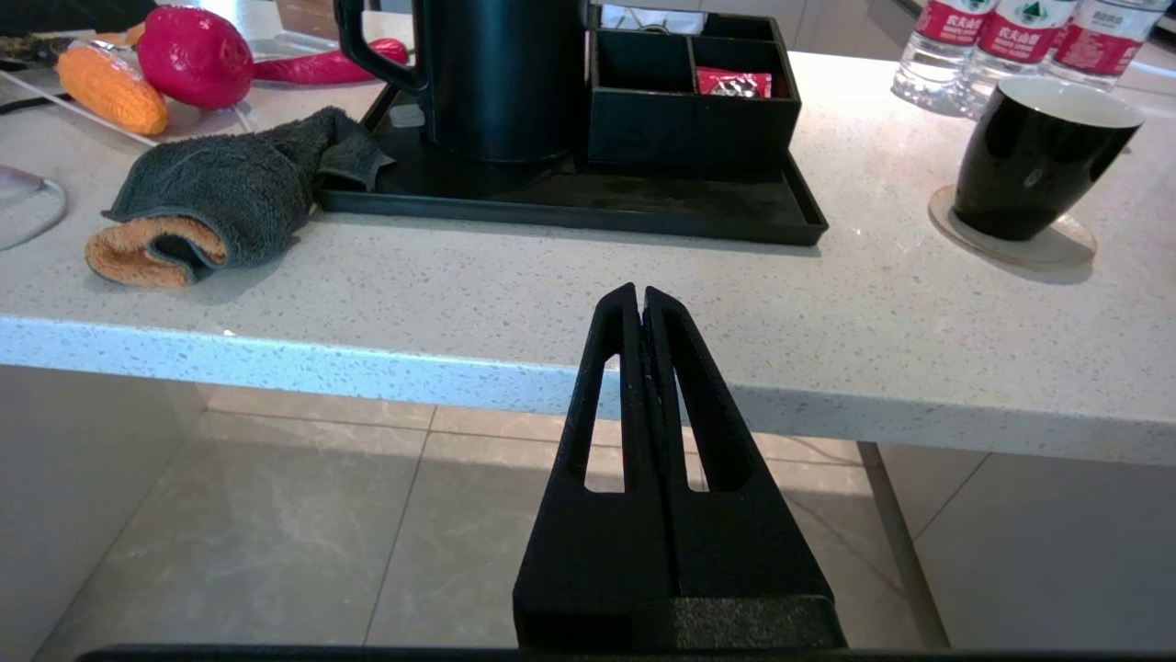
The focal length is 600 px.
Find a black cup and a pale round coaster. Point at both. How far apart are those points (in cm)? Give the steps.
Black cup: pixel (1055, 130), depth: about 38.7 cm
Pale round coaster: pixel (1063, 246), depth: about 45.2 cm
Gap in the image plane: about 8.8 cm
Depth gap = 45.2 - 38.7 = 6.5 cm
Straight-line distance = sqrt(gap in the image plane^2 + depth gap^2) = sqrt(8.8^2 + 6.5^2) = 10.9 cm
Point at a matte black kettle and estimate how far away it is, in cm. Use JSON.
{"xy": [496, 76], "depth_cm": 42.8}
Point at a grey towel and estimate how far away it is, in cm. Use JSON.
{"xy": [226, 180], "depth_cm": 32.4}
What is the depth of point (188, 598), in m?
1.091
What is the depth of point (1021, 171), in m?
0.414
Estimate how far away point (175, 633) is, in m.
1.039
